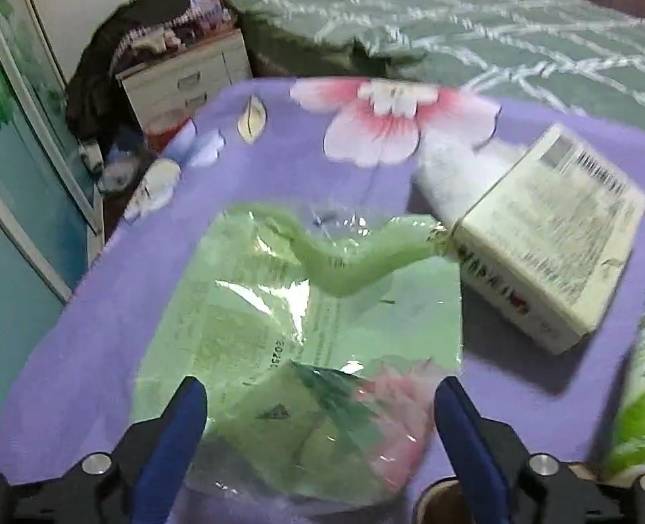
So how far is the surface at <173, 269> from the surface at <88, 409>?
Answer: about 0.094 m
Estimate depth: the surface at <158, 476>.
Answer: about 0.073 m
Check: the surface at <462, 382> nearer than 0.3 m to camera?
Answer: yes
